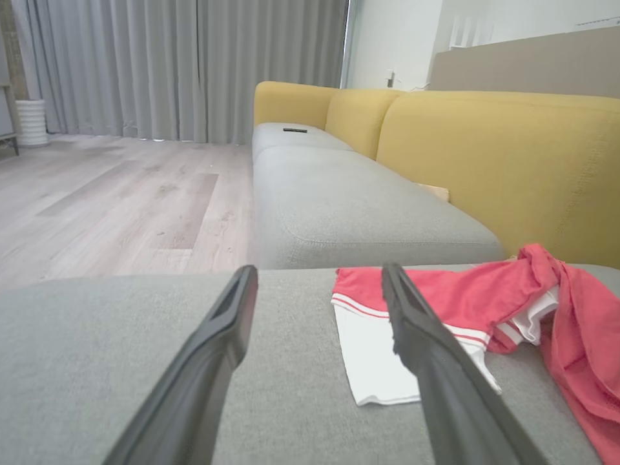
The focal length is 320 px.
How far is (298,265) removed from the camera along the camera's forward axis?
2.095ft

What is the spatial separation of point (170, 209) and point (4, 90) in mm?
1703

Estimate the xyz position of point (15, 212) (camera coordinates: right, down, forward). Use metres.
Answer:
(-1.331, -0.093, 1.414)

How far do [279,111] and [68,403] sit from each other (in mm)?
2813

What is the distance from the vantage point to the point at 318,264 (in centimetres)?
63.4

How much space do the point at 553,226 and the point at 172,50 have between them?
3.597 meters

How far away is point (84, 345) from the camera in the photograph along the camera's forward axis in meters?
0.284

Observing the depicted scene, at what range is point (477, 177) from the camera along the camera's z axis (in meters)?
0.920

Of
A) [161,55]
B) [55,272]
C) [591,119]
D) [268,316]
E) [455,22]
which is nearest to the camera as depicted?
[268,316]

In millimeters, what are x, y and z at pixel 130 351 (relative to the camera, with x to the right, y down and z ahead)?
(-161, 106, 279)

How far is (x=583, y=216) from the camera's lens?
659 millimetres

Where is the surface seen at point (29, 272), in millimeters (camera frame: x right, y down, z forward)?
(-904, 127, 1002)

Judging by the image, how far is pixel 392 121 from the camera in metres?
1.516

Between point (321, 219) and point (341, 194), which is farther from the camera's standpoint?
point (341, 194)

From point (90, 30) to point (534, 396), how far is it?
407.7 cm

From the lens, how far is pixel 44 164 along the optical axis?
2156 millimetres

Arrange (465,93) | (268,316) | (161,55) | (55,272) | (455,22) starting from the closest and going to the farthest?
(268,316) → (55,272) → (465,93) → (455,22) → (161,55)

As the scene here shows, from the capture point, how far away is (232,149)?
10.704 feet

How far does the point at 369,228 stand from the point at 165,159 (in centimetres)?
239.6

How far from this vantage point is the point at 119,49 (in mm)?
3083

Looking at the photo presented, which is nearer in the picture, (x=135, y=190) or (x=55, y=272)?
(x=55, y=272)

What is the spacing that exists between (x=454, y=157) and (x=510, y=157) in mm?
239

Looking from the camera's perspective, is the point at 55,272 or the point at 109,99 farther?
the point at 109,99
